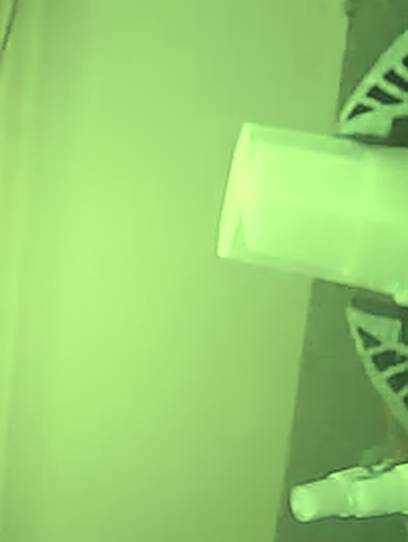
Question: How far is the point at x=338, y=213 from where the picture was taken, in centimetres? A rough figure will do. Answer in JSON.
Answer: {"answer_cm": 12}

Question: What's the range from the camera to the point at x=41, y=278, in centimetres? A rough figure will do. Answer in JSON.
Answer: {"answer_cm": 57}

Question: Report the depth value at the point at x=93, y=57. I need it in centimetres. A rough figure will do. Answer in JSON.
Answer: {"answer_cm": 54}

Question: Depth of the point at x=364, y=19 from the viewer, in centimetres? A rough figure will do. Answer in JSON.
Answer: {"answer_cm": 60}

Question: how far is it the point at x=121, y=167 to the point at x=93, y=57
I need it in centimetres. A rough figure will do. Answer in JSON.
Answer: {"answer_cm": 7}

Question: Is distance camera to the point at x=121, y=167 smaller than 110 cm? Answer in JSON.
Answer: {"answer": true}

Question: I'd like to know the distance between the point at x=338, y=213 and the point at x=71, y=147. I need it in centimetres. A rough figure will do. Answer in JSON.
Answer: {"answer_cm": 45}

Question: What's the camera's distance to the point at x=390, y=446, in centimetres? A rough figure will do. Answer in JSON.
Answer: {"answer_cm": 61}

